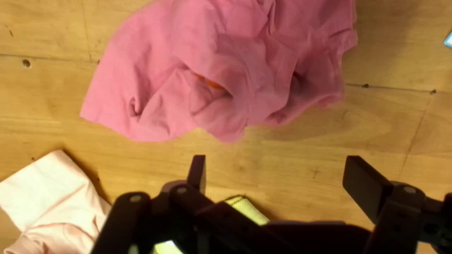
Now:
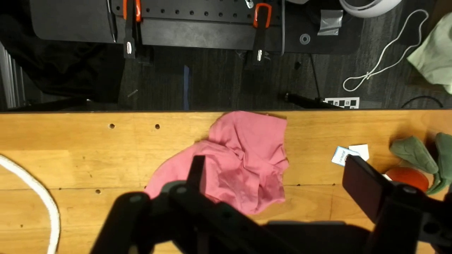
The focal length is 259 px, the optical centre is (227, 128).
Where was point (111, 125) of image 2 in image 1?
out of view
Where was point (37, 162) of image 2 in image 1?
out of view
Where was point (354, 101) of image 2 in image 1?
hidden
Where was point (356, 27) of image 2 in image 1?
out of view
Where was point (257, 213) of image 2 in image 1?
[283, 124]
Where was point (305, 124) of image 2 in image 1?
out of view
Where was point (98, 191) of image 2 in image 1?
[26, 62]
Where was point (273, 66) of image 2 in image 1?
out of view
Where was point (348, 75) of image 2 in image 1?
out of view
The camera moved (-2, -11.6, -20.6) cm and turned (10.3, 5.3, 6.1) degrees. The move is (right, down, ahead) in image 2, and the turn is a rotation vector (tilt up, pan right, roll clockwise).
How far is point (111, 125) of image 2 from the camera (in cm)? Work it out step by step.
In image 1: out of view, so can't triangulate
Depth by eye ≈ 46.2 cm
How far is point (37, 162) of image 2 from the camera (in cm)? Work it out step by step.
In image 1: out of view, so can't triangulate
Depth by eye ≈ 47.5 cm
